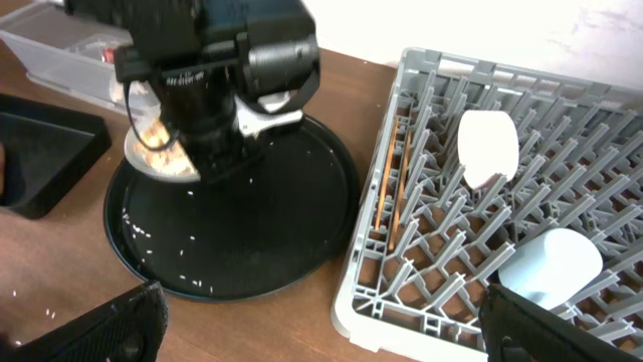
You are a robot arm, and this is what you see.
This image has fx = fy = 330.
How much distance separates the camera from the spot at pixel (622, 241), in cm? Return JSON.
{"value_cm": 46}
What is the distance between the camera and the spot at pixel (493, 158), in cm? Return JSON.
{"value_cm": 43}
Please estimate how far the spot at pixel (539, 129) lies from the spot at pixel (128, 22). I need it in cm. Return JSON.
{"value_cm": 68}
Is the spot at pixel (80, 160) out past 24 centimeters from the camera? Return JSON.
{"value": true}
